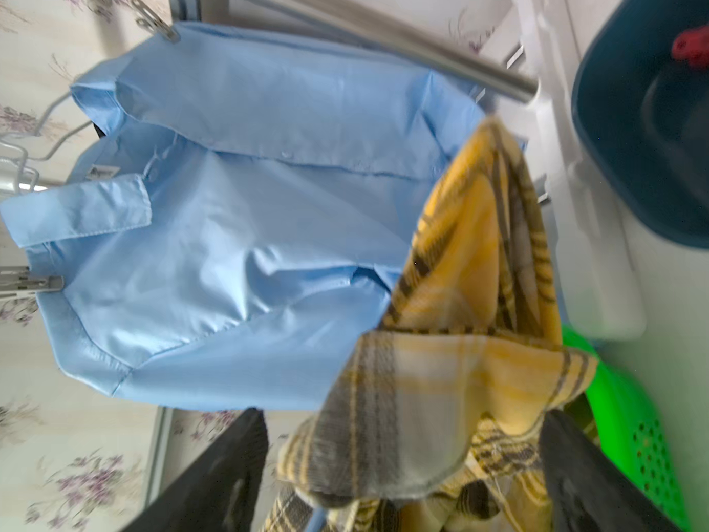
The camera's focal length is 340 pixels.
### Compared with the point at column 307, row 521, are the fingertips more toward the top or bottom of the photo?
The fingertips are closer to the top edge than the point at column 307, row 521.

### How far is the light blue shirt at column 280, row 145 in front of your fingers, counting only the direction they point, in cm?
Roughly 34.7 cm.

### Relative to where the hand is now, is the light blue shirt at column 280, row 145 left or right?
From what I can see, left.

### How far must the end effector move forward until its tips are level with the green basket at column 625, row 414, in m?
About 0.069 m, forward only.

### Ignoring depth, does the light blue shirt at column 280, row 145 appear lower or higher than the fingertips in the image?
The light blue shirt at column 280, row 145 is higher in the image.

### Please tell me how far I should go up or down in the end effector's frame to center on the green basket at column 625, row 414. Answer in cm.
It's 8.4 cm down in the gripper's frame.

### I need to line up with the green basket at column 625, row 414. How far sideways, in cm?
12.7 cm to the right, approximately.

